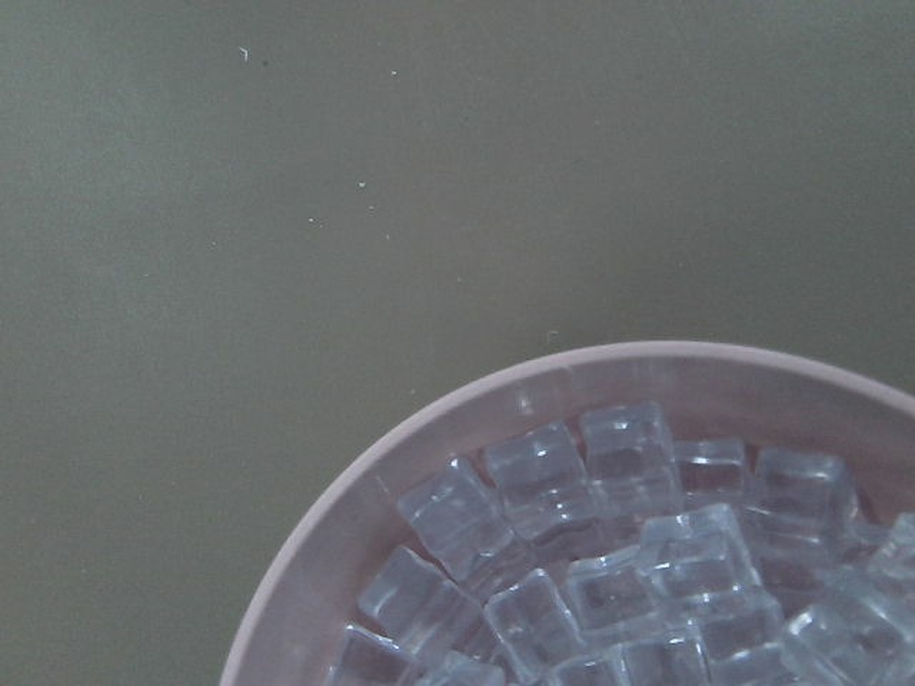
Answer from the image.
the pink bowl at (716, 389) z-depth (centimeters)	16
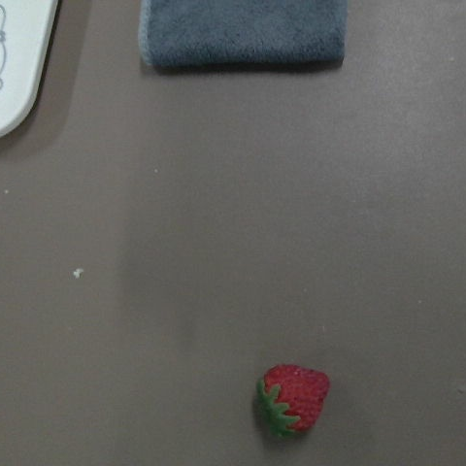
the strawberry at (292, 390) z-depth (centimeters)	21
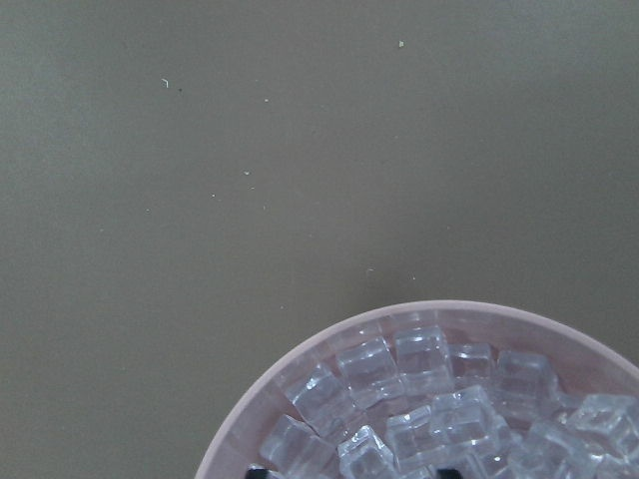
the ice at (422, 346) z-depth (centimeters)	20
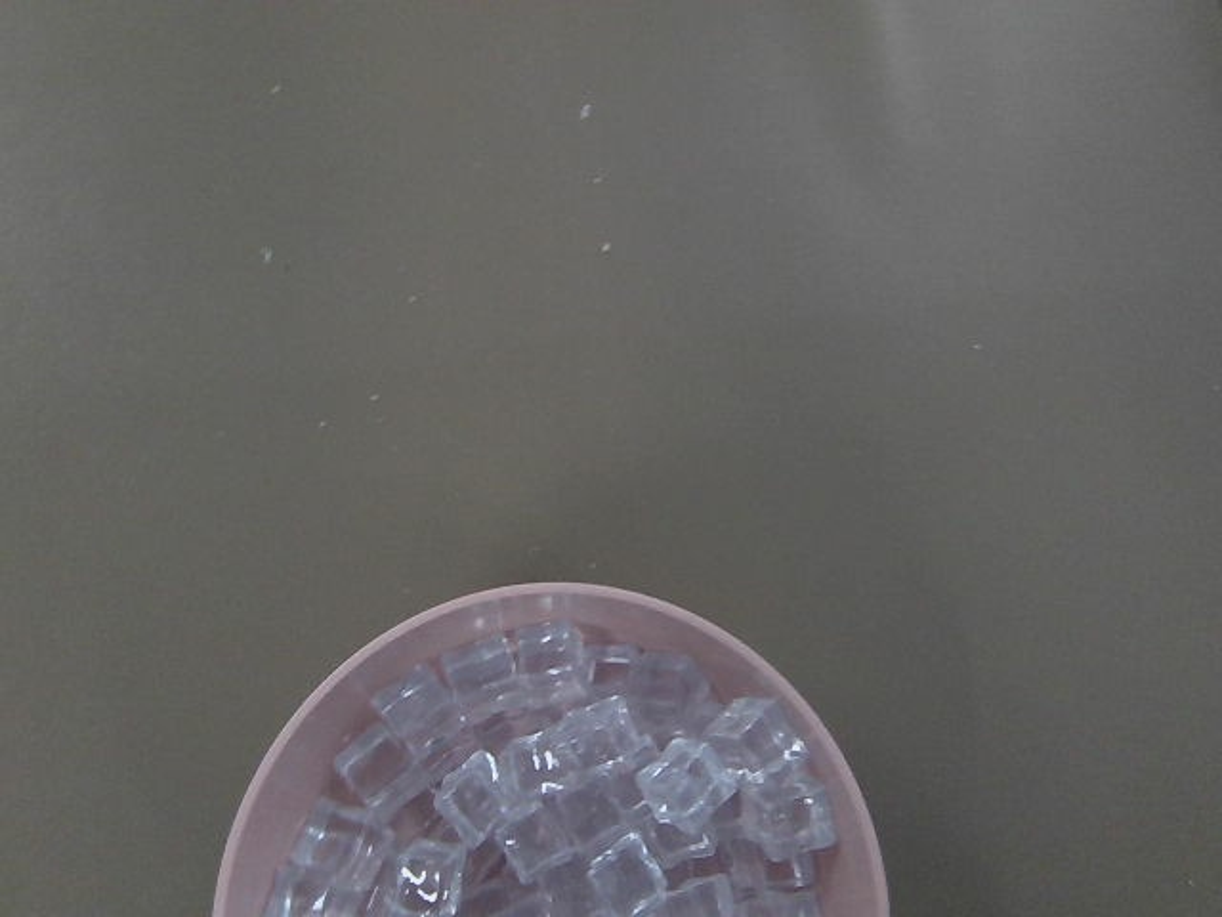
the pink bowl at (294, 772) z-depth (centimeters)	27
